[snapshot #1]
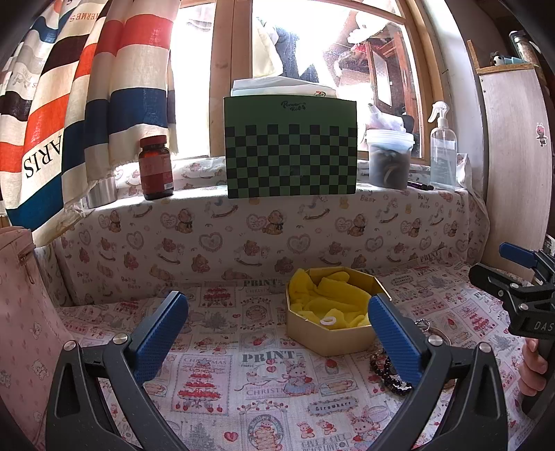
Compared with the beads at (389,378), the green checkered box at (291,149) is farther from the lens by 10.6 centimeters.
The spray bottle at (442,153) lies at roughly 35.1 centimeters from the camera.
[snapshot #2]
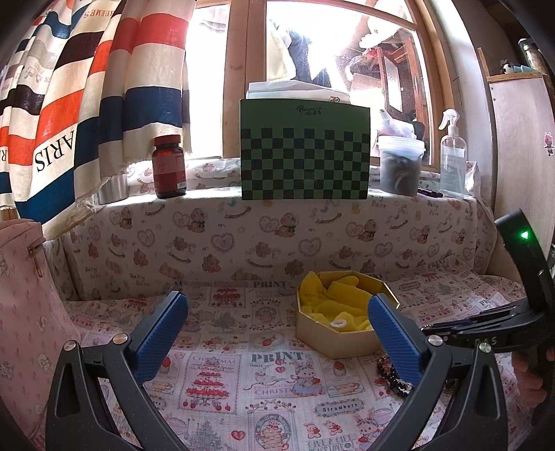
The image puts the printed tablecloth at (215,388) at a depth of 14.8 centimeters.
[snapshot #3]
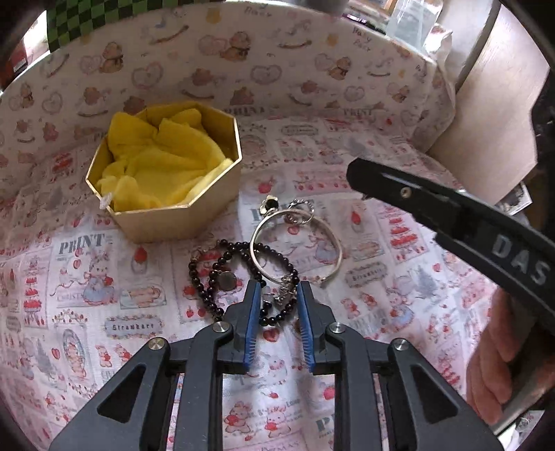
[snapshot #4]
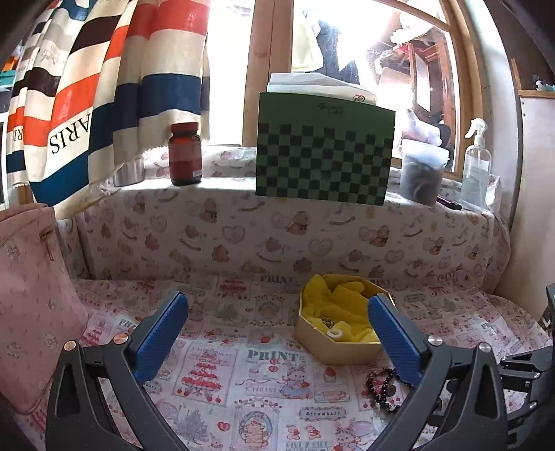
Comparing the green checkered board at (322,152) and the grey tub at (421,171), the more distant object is the grey tub.
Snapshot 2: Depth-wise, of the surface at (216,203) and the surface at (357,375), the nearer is the surface at (357,375).
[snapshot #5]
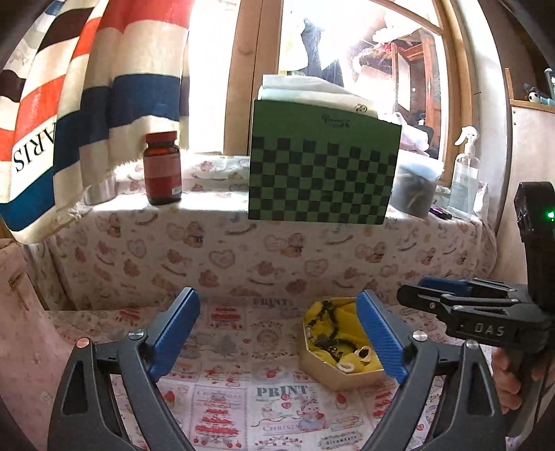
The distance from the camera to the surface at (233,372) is 19.9 centimeters.
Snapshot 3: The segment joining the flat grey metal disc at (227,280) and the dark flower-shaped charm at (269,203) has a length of 6.9 centimeters.
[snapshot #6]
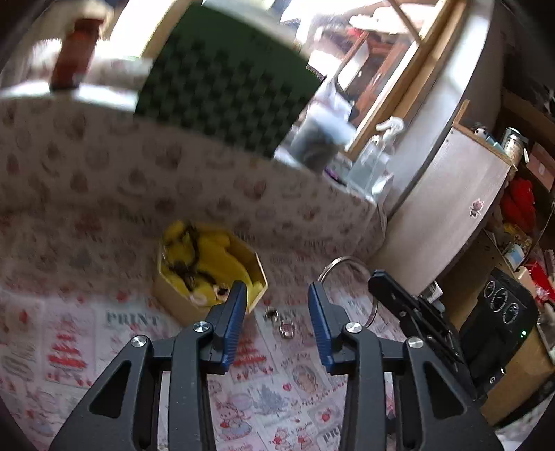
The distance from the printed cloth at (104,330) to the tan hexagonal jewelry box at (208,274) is 13.6 centimeters.
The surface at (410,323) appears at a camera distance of 12.8 centimeters.
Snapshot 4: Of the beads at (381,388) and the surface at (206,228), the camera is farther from the surface at (206,228).
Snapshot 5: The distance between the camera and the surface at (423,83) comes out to 65.7 centimeters.
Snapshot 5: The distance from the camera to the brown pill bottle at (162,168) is 24.9 centimeters.
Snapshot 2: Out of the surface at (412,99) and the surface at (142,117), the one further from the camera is the surface at (412,99).
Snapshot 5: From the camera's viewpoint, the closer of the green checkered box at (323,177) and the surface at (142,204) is the green checkered box at (323,177).
